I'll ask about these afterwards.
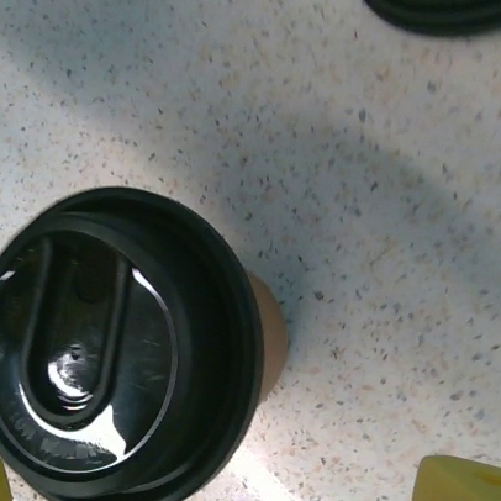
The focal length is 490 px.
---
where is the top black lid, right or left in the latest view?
left
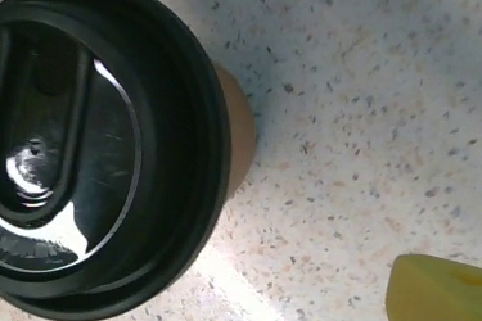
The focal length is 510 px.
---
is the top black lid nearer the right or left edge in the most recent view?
left
